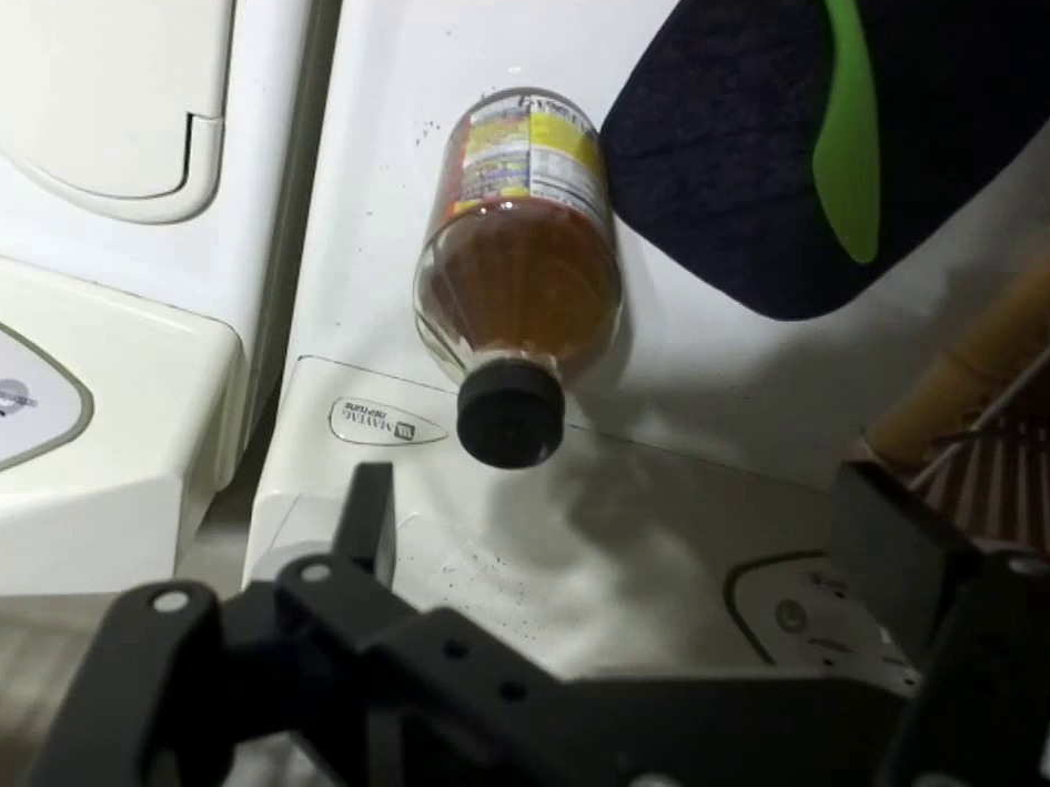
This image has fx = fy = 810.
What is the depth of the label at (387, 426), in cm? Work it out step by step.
Physical span ≈ 6.3 cm
Edges: (330, 415), (443, 438)
Span in the image = √((443 − 330)² + (438 − 415)²) = 115 px
Depth = focal length × physical span ÷ span in the image = 810 × 6.3 ÷ 115 = 44.4 cm
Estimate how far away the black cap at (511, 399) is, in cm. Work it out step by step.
Physical span ≈ 3.2 cm
Edges: (511, 360), (511, 468)
Span in the image = 468 − 360 = 108 px
Depth = focal length × physical span ÷ span in the image = 810 × 3.2 ÷ 108 = 24.0 cm
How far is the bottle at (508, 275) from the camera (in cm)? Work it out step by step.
Physical span ≈ 6.9 cm
Edges: (422, 255), (621, 303)
Span in the image = √((621 − 422)² + (303 − 255)²) = 205 px
Depth = focal length × physical span ÷ span in the image = 810 × 6.9 ÷ 205 = 27.3 cm
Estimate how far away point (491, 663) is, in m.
0.089
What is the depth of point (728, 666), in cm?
43.9
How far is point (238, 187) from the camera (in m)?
0.400
